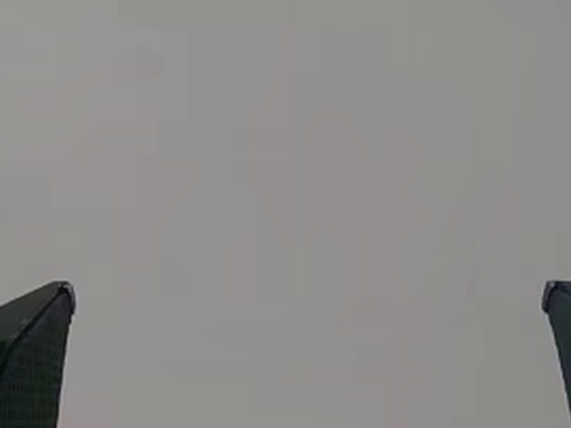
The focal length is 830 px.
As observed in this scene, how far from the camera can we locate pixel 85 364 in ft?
0.946

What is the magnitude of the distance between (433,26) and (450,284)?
0.399 ft

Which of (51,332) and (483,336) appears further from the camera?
(483,336)

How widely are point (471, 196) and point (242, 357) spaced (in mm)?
99

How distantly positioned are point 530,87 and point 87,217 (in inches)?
6.95

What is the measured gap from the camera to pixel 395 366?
0.881 ft

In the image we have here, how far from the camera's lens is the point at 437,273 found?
28.2 centimetres

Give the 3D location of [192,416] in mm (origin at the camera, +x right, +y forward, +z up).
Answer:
(-32, 275, -69)

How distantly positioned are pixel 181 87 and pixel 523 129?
13.9 centimetres

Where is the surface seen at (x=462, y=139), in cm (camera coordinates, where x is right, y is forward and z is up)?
(6.6, 31.3, 2.7)

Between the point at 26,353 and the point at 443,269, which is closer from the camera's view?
the point at 26,353

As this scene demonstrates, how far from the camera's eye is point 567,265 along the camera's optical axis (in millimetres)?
280

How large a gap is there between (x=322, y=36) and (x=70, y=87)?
0.358 ft

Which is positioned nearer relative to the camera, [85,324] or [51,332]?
[51,332]

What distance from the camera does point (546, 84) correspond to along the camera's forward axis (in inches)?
12.68

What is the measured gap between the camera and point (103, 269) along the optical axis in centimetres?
30.6

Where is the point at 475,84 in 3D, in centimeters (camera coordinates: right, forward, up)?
(7.3, 32.7, 4.9)

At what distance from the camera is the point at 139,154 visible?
33.3 centimetres

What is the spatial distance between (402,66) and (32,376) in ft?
0.847

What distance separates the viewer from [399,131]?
32.0 centimetres

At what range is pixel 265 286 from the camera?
0.966ft
